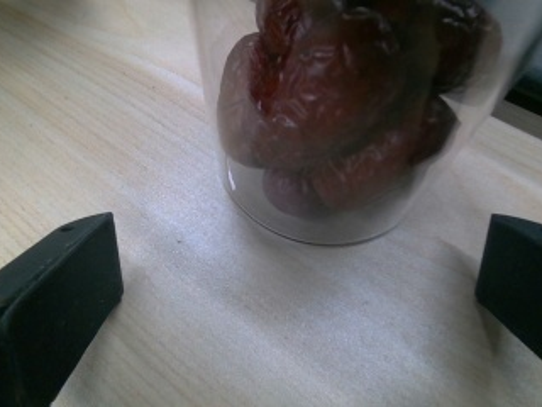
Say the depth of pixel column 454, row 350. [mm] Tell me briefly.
The estimated depth of pixel column 454, row 350 from the camera is 90 millimeters.

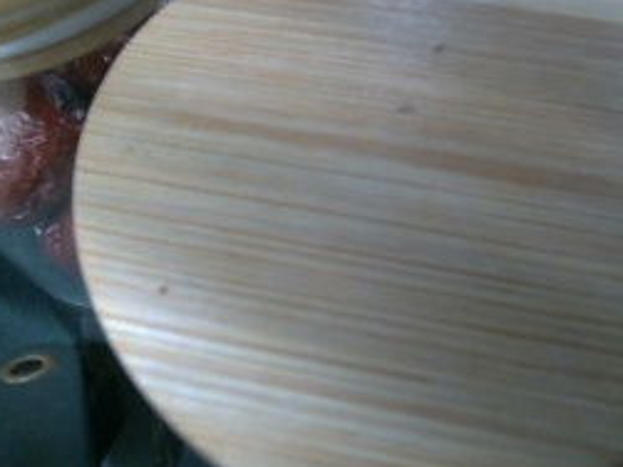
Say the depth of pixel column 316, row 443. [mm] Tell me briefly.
The estimated depth of pixel column 316, row 443 from the camera is 35 millimeters.

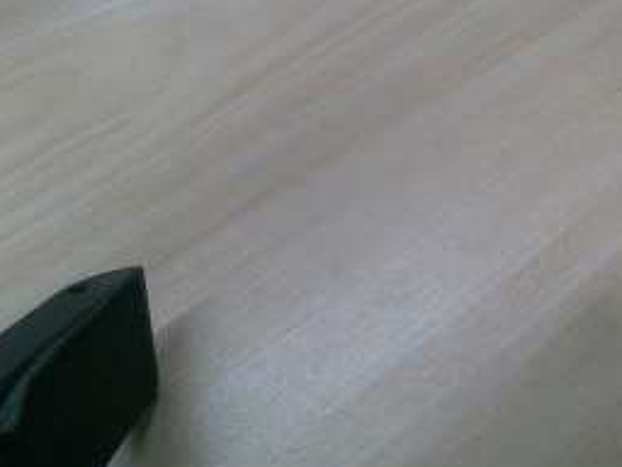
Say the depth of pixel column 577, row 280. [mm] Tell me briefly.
The estimated depth of pixel column 577, row 280 from the camera is 105 millimeters.

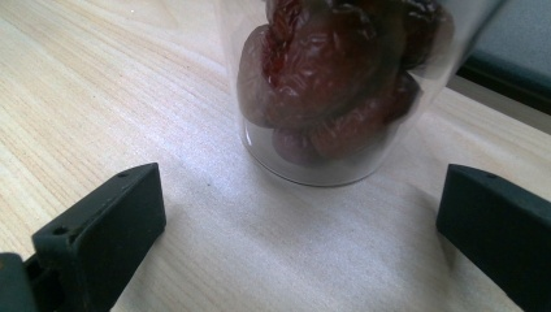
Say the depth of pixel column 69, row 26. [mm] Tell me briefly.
The estimated depth of pixel column 69, row 26 from the camera is 142 millimeters.

